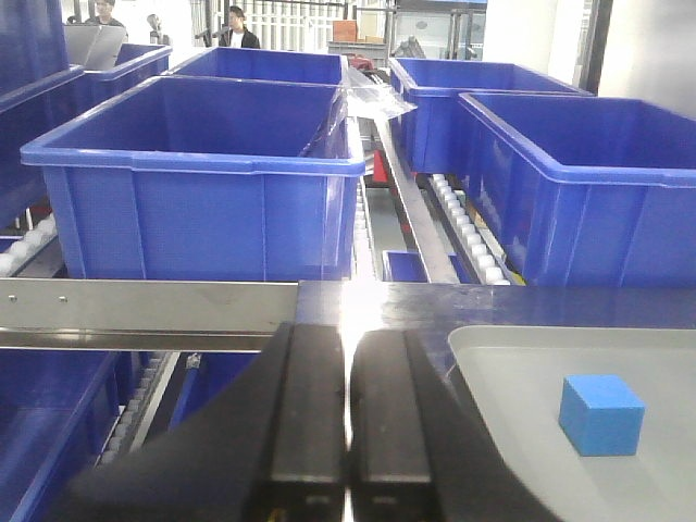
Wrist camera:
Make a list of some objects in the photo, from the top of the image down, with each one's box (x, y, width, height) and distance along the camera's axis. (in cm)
1. large blue plastic bin: [77, 44, 95, 67]; 107.6 cm
2. large blue plastic bin: [167, 47, 177, 38]; 133.2 cm
3. large blue plastic bin: [389, 58, 203, 116]; 101.1 cm
4. clear plastic bag: [344, 67, 73, 53]; 80.6 cm
5. large blue plastic bin: [23, 76, 341, 205]; 55.1 cm
6. large blue plastic bin: [457, 94, 239, 193]; 57.2 cm
7. gray tray: [449, 326, 247, 196]; 41.2 cm
8. large blue plastic bin: [0, 350, 119, 172]; 110.2 cm
9. blue box: [115, 351, 34, 55]; 118.1 cm
10. blue box: [559, 375, 86, 81]; 32.0 cm

